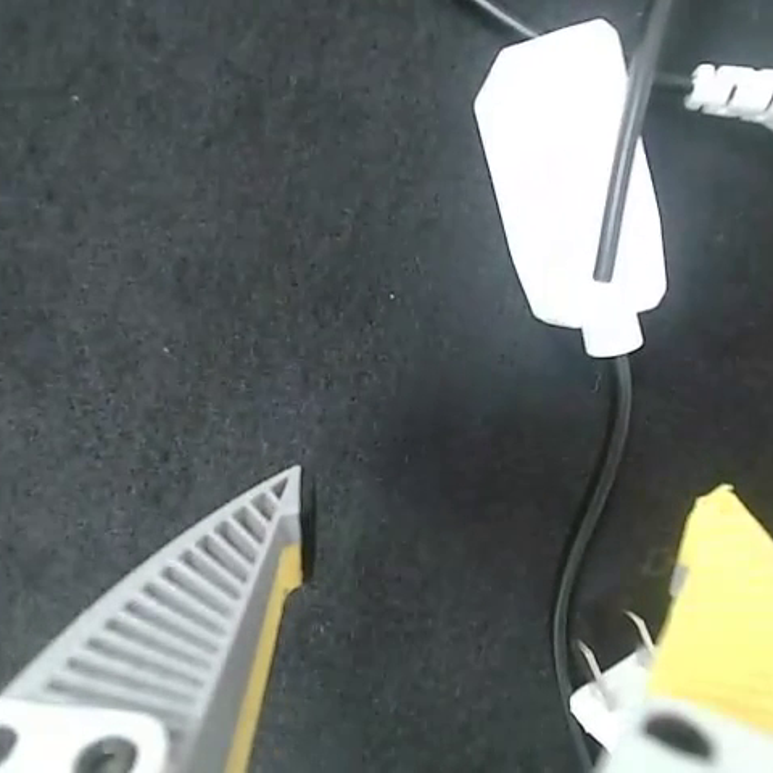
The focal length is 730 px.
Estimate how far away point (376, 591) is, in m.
0.158
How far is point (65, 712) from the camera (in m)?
0.073
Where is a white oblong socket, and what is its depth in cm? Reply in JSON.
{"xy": [572, 179], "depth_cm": 12.3}
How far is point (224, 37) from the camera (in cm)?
14.9
